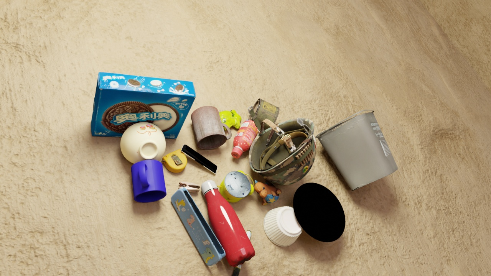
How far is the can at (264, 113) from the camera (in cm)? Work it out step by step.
Edges: (255, 125), (279, 107)
True span across the view ≈ 9.9 cm
Span in the image = √((279 - 255)² + (125 - 107)²) = 30 px
Focal length ≈ 350 px
Distance = focal length · true span / span in the image = 350 · 9.9 / 30 = 115.5 cm
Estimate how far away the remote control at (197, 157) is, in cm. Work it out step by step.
Edges: (182, 147), (216, 170)
True span across the view ≈ 12.0 cm
Span in the image = √((216 - 182)² + (170 - 147)²) = 41 px
Distance = focal length · true span / span in the image = 350 · 12.0 / 41 = 102.4 cm
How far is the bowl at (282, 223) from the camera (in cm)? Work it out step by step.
Edges: (282, 206), (282, 246)
True span across the view ≈ 11.6 cm
Span in the image = 246 - 206 = 40 px
Distance = focal length · true span / span in the image = 350 · 11.6 / 40 = 101.5 cm
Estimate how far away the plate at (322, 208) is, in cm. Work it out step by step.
Edges: (319, 184), (319, 241)
True span across the view ≈ 16.6 cm
Span in the image = 241 - 184 = 57 px
Distance = focal length · true span / span in the image = 350 · 16.6 / 57 = 101.9 cm
